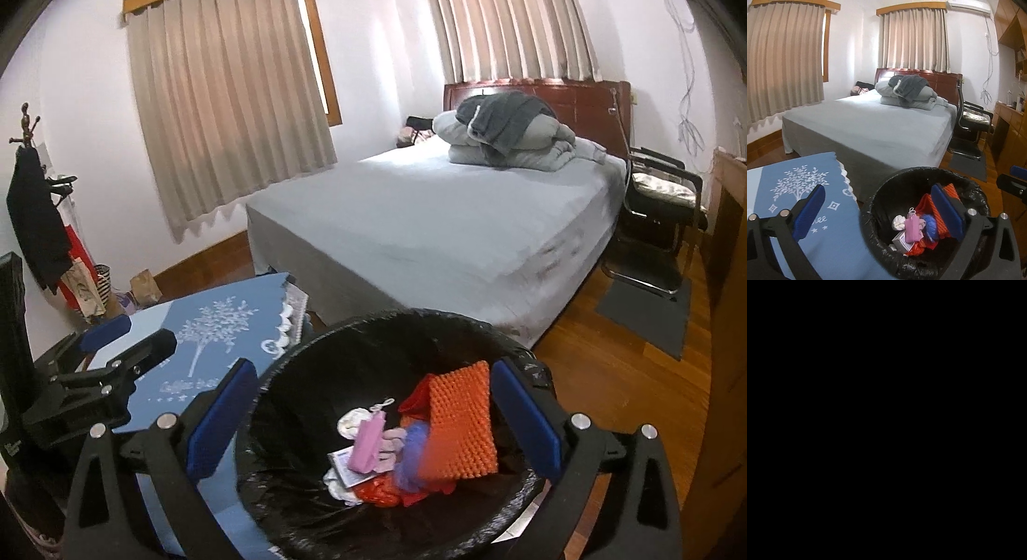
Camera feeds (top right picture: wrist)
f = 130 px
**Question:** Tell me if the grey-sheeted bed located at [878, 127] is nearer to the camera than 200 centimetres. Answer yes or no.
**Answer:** Yes

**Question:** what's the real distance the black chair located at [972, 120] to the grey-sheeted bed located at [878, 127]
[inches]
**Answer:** I'd say 44.8 inches.

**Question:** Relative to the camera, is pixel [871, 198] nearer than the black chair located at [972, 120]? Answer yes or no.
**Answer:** Yes

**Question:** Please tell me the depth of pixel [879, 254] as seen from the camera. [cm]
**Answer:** It's about 17.0 centimetres away.

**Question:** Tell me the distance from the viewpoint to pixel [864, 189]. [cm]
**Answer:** The camera is 73.6 centimetres from pixel [864, 189].

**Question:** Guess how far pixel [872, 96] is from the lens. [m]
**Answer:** That's 2.210 metres.

